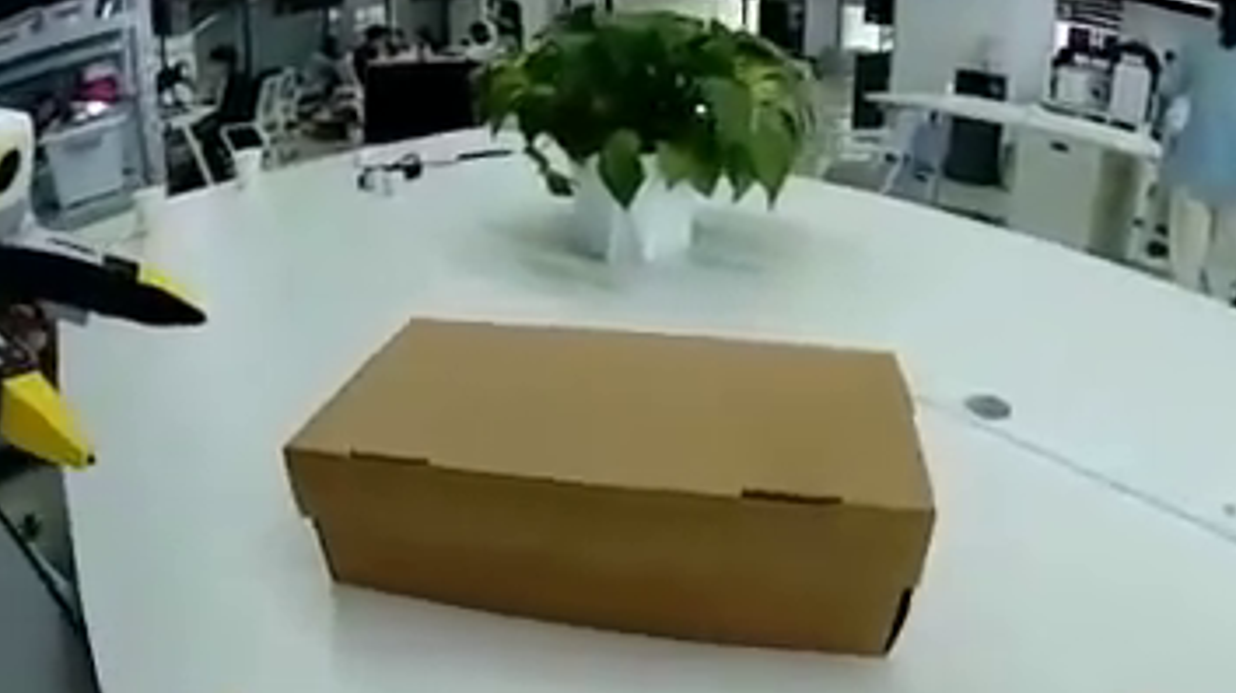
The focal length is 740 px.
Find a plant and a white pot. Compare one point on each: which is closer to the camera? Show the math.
Plant: at (705, 99), depth ≈ 67.9 cm
White pot: at (649, 232), depth ≈ 82.0 cm
Depths: 67.9 < 82.0
Answer: plant
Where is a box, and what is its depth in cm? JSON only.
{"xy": [698, 488], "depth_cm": 29.4}
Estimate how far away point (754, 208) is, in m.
1.067
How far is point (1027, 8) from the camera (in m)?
4.592
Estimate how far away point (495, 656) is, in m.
0.329
